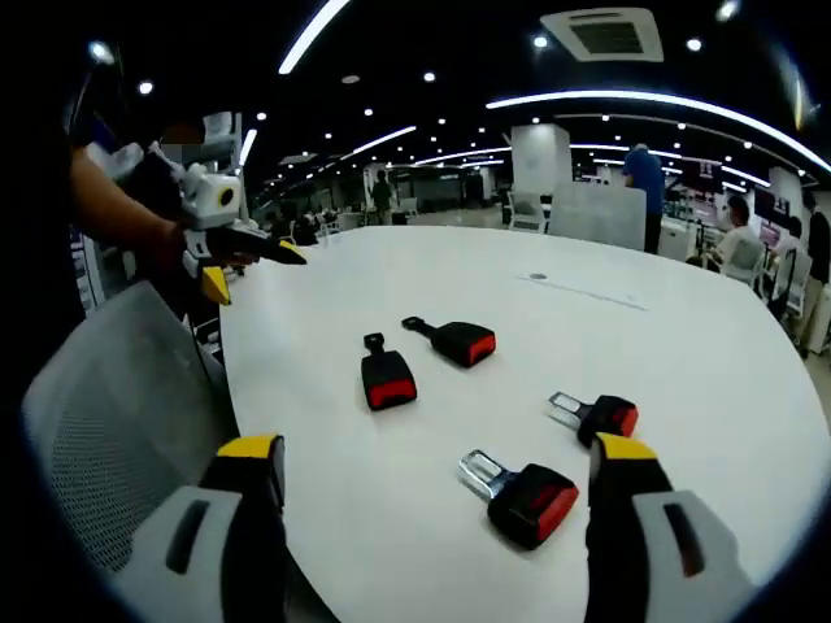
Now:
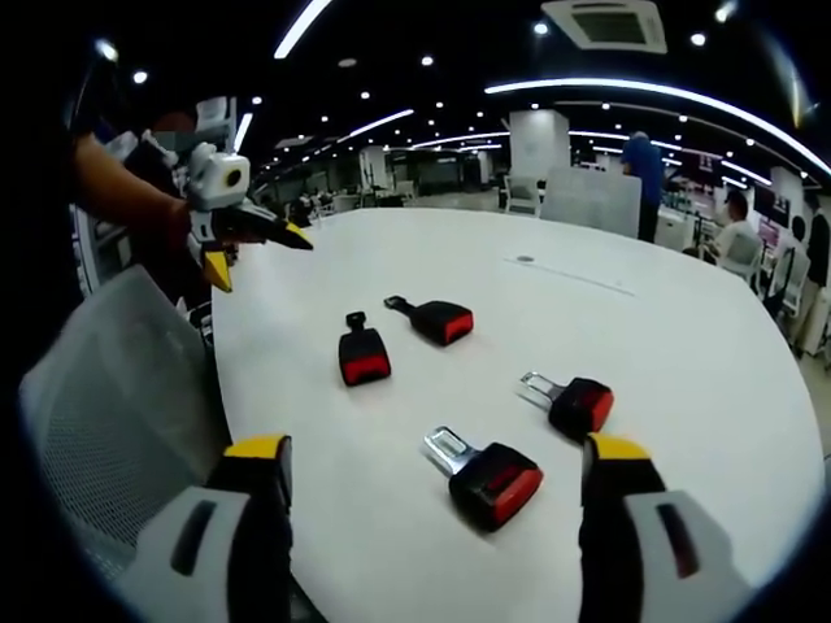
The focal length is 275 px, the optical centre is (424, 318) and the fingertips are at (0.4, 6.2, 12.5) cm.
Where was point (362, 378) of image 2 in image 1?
[388, 402]
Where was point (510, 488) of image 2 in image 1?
[550, 508]
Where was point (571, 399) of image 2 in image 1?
[599, 417]
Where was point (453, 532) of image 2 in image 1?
[490, 552]
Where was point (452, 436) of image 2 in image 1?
[486, 460]
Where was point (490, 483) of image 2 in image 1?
[529, 504]
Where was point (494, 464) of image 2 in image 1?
[531, 485]
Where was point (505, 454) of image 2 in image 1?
[543, 475]
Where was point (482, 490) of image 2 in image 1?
[521, 511]
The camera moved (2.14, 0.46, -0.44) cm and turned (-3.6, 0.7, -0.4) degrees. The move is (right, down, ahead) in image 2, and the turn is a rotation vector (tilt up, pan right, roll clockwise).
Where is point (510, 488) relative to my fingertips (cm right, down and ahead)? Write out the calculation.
Match in image 1: (550, 508)
Lens distortion: too large to triangulate
Depth by eye ≈ 13.2 cm
Right of the camera ≈ 5.0 cm
Down from the camera ≈ 9.9 cm
From the fingertips = (right, down, depth) − fingertips = (5.0, 9.9, 13.2) − (0.4, 6.2, 12.5) = (4.6, 3.7, 0.7) cm
If I closed now, would that point be between the fingertips? no
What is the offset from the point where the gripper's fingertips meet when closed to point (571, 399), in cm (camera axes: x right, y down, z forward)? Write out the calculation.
Match in image 1: (599, 417)
Lens distortion: too large to triangulate
Depth by eye ≈ 18.7 cm
Right of the camera ≈ 11.6 cm
Down from the camera ≈ 6.4 cm
From the fingertips = (right, down, depth) − fingertips = (11.6, 6.4, 18.7) − (0.4, 6.2, 12.5) = (11.2, 0.2, 6.2) cm
If I closed now, would that point be between the fingertips? no
